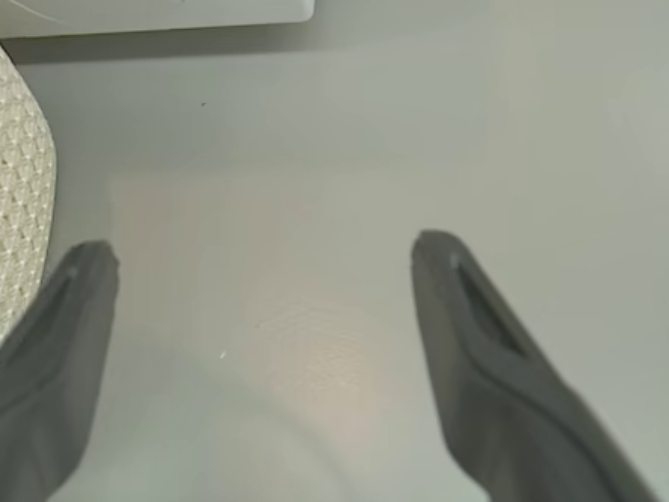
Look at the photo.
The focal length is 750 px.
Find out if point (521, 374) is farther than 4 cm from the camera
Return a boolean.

true

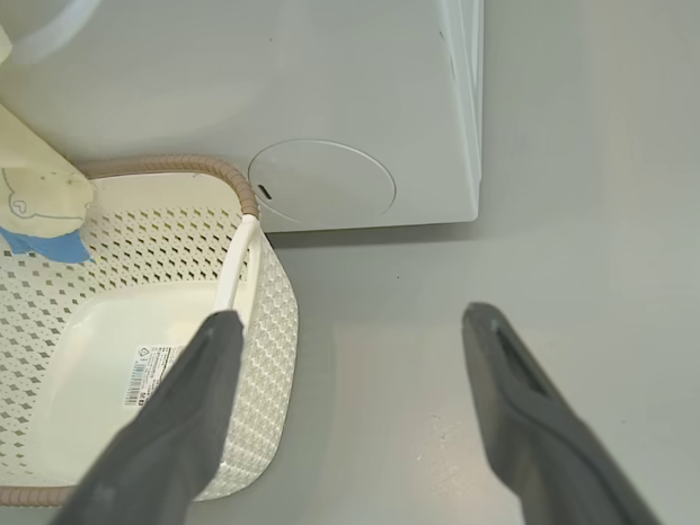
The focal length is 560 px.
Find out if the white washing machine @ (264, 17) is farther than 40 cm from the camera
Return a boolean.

false

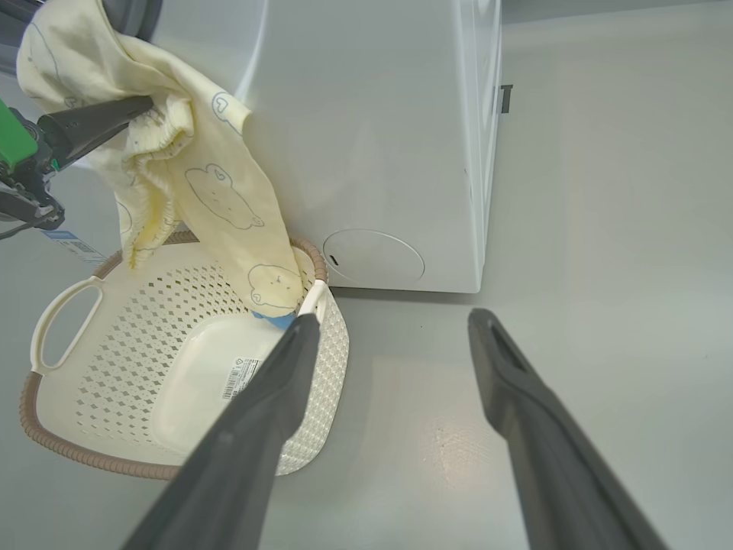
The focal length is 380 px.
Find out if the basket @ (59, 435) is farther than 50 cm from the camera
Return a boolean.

false

